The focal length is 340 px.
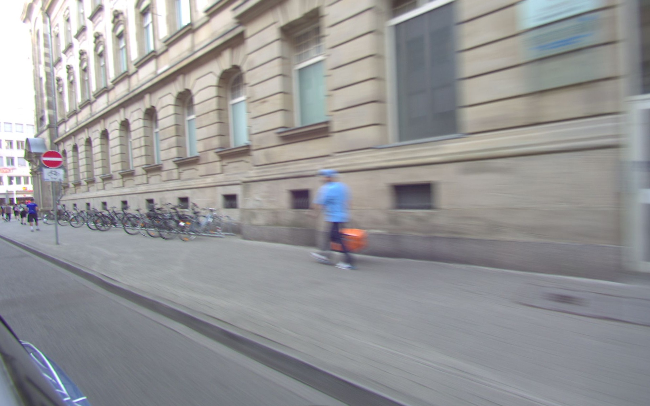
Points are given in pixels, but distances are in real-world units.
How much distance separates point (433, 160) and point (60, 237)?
647 inches

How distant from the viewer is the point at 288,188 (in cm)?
866

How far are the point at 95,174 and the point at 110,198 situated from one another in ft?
13.1

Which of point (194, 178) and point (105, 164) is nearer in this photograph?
point (194, 178)

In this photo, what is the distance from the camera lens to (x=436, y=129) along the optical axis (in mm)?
6579

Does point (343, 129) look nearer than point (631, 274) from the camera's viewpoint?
No

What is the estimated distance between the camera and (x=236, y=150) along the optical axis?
37.4 ft

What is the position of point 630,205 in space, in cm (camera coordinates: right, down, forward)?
(393, 4, 427)

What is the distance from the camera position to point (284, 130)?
8898 mm

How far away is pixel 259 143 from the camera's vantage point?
32.1 feet

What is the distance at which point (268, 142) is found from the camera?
31.3 ft

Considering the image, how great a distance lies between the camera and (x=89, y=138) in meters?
22.7

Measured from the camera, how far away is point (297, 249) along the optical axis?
806 cm

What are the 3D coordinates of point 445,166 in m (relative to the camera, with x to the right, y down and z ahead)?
(2.13, -0.58, 5.75)

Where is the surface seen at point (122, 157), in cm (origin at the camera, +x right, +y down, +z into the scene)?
(-1119, -243, 1912)

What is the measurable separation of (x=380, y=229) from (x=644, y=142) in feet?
13.2

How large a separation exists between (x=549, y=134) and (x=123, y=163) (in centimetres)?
2039

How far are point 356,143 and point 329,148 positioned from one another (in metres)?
1.04

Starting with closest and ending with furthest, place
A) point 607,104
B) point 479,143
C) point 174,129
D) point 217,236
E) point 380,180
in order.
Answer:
point 607,104 < point 479,143 < point 380,180 < point 217,236 < point 174,129

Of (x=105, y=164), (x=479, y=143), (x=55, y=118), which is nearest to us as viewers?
(x=479, y=143)

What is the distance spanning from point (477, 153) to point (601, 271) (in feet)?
7.33

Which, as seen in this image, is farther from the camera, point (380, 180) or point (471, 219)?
point (380, 180)

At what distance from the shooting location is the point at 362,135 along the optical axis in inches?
280
